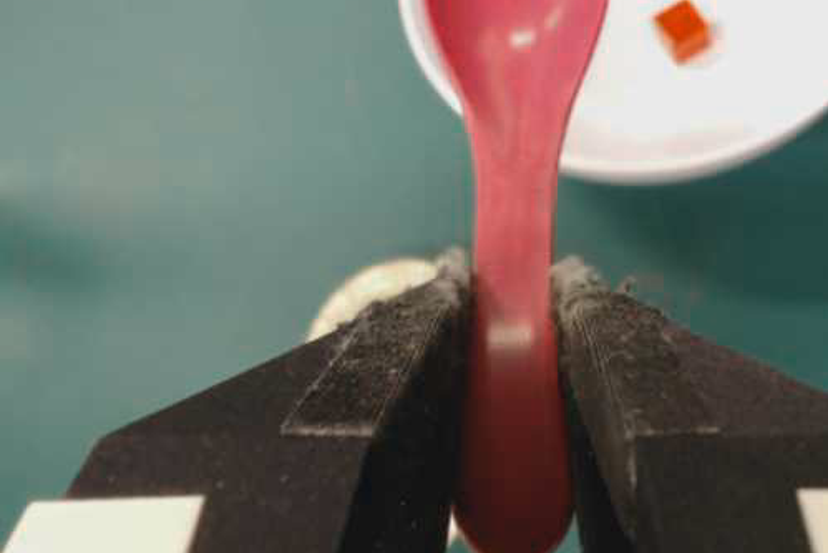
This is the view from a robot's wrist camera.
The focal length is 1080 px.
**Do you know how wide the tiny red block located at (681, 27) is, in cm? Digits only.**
1.7

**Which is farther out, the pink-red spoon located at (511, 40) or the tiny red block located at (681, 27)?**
tiny red block

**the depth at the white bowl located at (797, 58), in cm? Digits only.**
35.8

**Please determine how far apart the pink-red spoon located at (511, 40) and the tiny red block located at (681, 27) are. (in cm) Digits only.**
21.4

